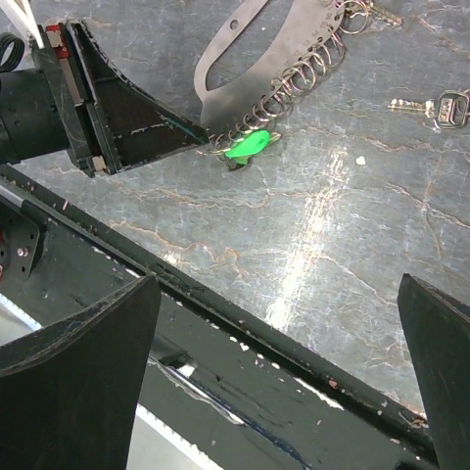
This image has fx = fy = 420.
(1) Shove the silver key at column 418, row 104 toward the black base rail at column 261, row 324: does it go left or right in this picture?
(a) left
(b) right
Solution: a
(2) If each half of the frame held a separate inventory, which half's inventory, right or left, would be missing the silver key at column 418, row 104?
(a) left
(b) right
Solution: a
